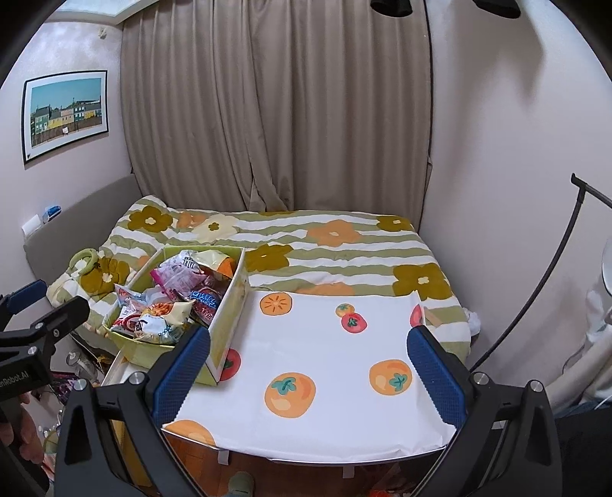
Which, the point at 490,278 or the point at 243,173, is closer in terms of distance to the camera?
the point at 490,278

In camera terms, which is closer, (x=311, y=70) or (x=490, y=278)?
(x=490, y=278)

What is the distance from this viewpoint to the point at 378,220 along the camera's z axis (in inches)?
50.26

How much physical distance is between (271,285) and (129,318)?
540mm

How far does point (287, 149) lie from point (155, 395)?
1438mm

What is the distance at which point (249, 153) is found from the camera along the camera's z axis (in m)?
1.265

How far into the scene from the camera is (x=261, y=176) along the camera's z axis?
4.357 feet

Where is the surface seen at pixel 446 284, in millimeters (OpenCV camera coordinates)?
(545, 90, 789)

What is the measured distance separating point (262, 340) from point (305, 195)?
3.884 feet

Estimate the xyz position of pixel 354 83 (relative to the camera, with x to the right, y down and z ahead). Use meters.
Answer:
(0.286, -1.052, 1.076)

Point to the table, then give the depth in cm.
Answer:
[332,363], 40.2 cm

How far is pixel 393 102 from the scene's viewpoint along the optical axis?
43.25 inches

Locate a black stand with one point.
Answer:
[554, 262]

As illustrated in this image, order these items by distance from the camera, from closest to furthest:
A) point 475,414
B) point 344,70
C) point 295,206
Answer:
1. point 475,414
2. point 344,70
3. point 295,206

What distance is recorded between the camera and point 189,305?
14.35 inches

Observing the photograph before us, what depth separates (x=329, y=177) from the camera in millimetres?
1390

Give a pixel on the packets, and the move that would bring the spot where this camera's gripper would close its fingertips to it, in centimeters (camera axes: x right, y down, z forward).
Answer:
(172, 306), offset (-22.8, 3.9, 22.0)

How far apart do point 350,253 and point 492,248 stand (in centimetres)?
62.3

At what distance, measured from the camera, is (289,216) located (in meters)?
1.304

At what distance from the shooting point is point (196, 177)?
4.478 ft
